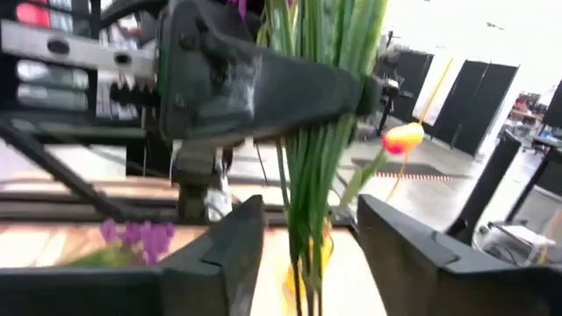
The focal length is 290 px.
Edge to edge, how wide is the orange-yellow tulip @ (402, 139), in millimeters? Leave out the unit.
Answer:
32
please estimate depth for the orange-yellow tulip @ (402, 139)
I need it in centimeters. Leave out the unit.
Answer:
33.1
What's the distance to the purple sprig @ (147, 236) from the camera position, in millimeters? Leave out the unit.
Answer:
464
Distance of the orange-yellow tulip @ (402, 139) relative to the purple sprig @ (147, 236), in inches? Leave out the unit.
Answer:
16.4
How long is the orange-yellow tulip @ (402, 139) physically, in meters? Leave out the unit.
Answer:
0.047
